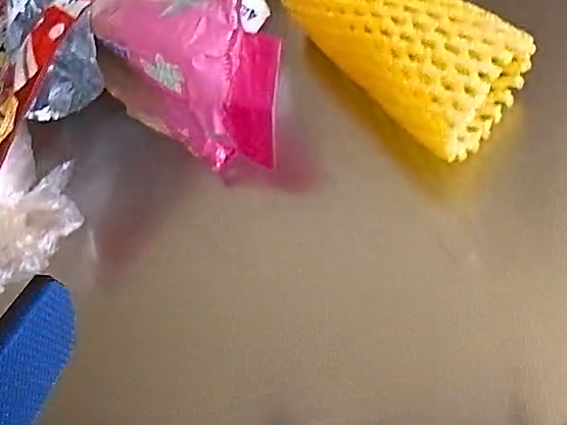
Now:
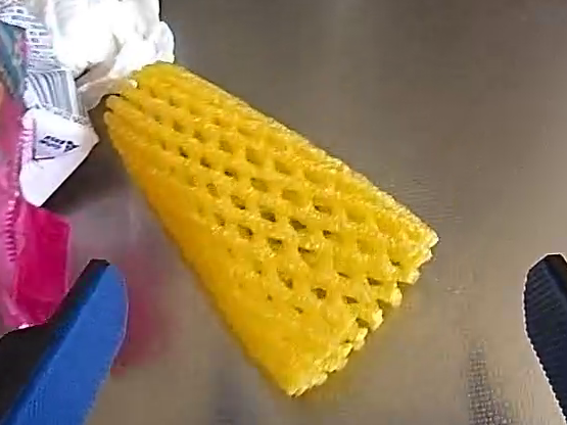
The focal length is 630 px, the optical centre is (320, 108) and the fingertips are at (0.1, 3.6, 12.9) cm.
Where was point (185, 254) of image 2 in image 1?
[351, 77]
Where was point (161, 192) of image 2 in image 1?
[332, 32]
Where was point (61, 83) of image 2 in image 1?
out of view
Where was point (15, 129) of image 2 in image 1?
out of view
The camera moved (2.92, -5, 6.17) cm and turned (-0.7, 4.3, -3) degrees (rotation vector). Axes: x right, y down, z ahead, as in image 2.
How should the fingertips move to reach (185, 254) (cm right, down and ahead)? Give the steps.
Same point in image 1: (351, 77)
Lens distortion: small
With the camera's turn undone = (351, 77) rotated by (0.7, -4.3, 3) degrees = (305, 70)
Shift in y = 70 - 254 = -184 px
Pixels from centre = 70 - 108 = -38 px
Depth = (focal length * move down - pixels from centre * move ahead) / shift = (630 * (-5) - (-38) * 6.17) / (-184) = (-3150 - (-234.46)) / (-184) = -2915.54 / (-184) = 15.8 cm
Right of the camera = (x - centre x) * depth / focal length = (185 - 320) * 15.8 / 630 = -3.4 cm
Down from the camera = (y - centre y) * depth / focal length = (254 - 108) * 15.8 / 630 = 3.7 cm
From the fingertips = (right, down, depth) - fingertips = (-3.4, 3.7, 15.8) - (0.1, 3.6, 12.9) = (-3.5, 0.1, 2.9) cm
Between the fingers? no
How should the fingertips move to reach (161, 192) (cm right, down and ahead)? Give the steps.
Same point in image 1: (332, 32)
Lens distortion: small
With the camera's turn undone = (332, 32) rotated by (0.7, -4.3, 3) degrees = (289, 24)
Shift in y = 24 - 192 = -168 px
Pixels from centre = 24 - 108 = -84 px
Depth = (focal length * move down - pixels from centre * move ahead) / shift = (630 * (-5) - (-84) * 6.17) / (-168) = (-3150 - (-518.28)) / (-168) = -2631.72 / (-168) = 15.7 cm
Right of the camera: about -4.1 cm
Down from the camera: about 2.2 cm
From the fingertips = (right, down, depth) - fingertips = (-4.1, 2.2, 15.7) - (0.1, 3.6, 12.9) = (-4.2, -1.4, 2.8) cm
Between the fingers? no
